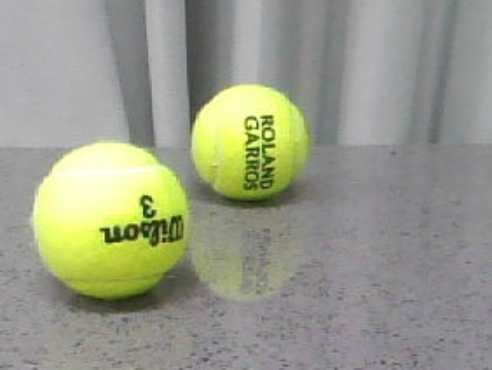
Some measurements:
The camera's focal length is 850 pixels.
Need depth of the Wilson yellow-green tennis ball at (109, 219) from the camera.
0.346 m.
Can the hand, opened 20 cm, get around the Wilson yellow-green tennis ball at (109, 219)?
Yes.
